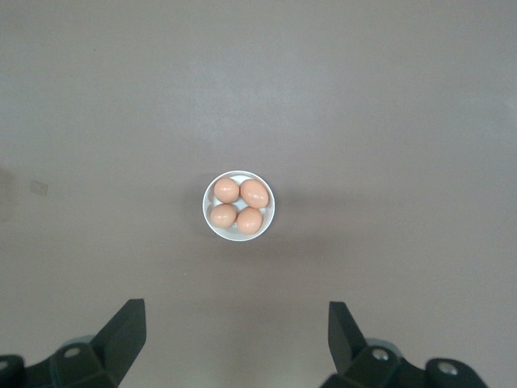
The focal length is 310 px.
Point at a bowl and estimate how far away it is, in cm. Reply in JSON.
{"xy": [230, 234], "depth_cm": 53.1}
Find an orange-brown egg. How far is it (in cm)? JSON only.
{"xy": [223, 214], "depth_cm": 51.8}
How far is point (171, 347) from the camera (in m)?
0.61
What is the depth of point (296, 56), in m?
0.52
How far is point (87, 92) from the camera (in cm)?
53.0
